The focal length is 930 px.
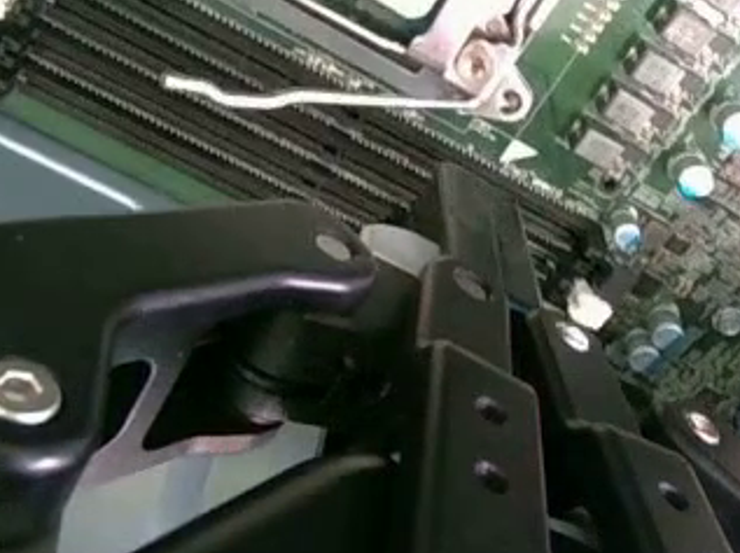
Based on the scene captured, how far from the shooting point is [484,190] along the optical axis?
0.155 meters

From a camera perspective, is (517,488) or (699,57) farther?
(699,57)

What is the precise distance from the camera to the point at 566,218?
0.219 m

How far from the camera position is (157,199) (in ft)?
0.733

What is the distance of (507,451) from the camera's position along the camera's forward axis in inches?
3.41

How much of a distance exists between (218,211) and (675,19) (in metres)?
0.121

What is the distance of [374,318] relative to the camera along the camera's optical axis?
114mm

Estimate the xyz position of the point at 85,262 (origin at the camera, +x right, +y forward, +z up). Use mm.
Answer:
(-27, 90, 1)

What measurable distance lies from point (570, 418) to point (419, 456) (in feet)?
0.092

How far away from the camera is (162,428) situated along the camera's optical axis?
0.103m

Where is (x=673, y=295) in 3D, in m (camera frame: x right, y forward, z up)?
(0.077, 0.233, -0.005)

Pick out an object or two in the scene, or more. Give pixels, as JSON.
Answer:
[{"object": "thin wire lever", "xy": [325, 96]}]

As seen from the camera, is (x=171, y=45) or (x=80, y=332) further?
(x=171, y=45)

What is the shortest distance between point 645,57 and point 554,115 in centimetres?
2.4

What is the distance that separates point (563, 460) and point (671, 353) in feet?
0.502

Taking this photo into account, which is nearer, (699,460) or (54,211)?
(699,460)

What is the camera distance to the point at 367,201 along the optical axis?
222 mm

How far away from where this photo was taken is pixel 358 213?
22.3 centimetres
